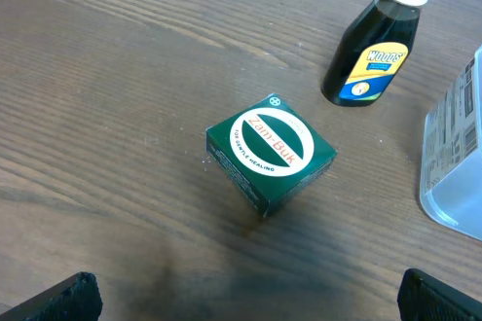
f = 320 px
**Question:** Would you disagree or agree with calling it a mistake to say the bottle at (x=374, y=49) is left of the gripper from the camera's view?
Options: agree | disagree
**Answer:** agree

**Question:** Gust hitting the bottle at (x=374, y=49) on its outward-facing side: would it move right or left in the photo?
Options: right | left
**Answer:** left

